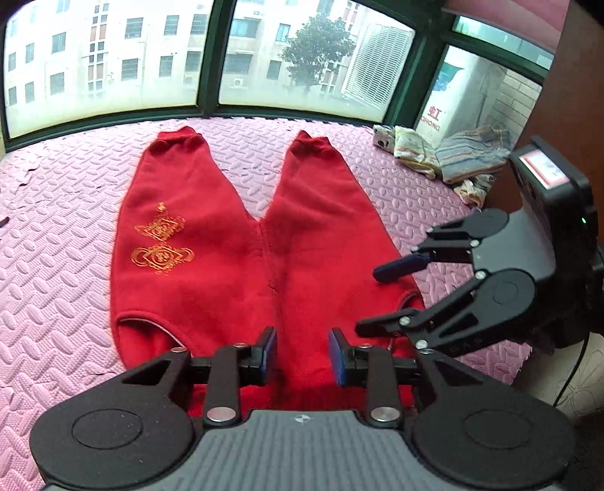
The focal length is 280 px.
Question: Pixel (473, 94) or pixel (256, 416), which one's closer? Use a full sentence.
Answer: In the comparison between pixel (256, 416) and pixel (473, 94), the closer to the camera is pixel (256, 416).

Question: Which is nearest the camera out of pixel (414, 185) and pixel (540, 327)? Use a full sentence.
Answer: When pixel (414, 185) and pixel (540, 327) are compared by distance to the camera, the closer is pixel (540, 327).

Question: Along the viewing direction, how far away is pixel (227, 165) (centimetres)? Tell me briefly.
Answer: The z-distance from the camera to pixel (227, 165) is 41.5 cm.

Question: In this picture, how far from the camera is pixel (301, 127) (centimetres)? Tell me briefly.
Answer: Pixel (301, 127) is at a depth of 64.2 cm.

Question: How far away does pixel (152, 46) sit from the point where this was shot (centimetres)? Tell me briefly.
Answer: The z-distance from the camera to pixel (152, 46) is 42.6 cm.

